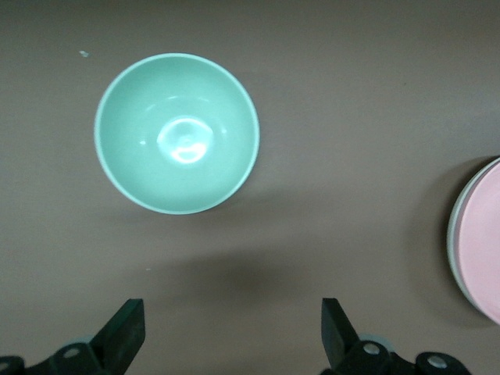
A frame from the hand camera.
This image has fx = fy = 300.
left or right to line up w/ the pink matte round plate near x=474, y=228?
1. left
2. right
2
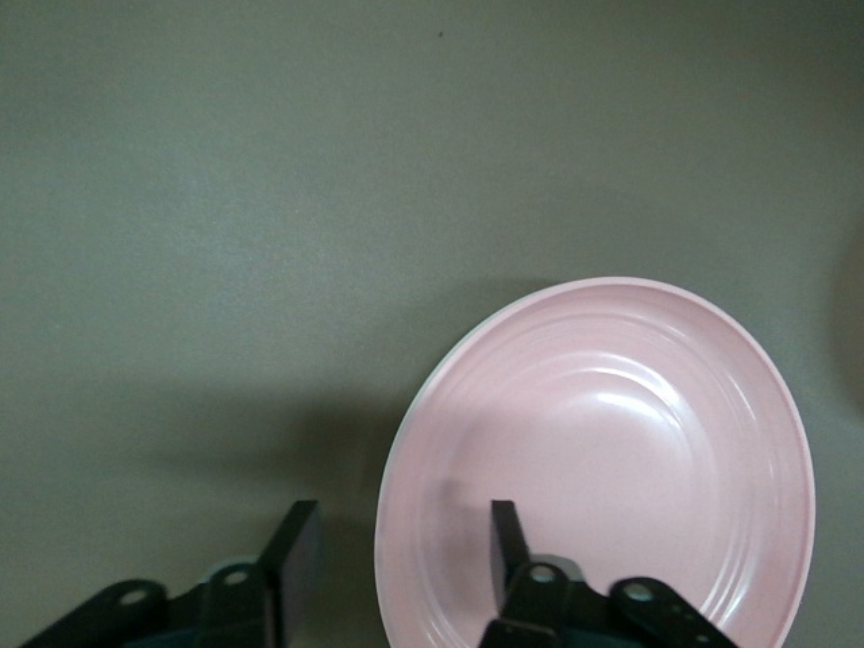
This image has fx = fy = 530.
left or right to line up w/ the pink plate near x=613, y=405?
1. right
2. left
1
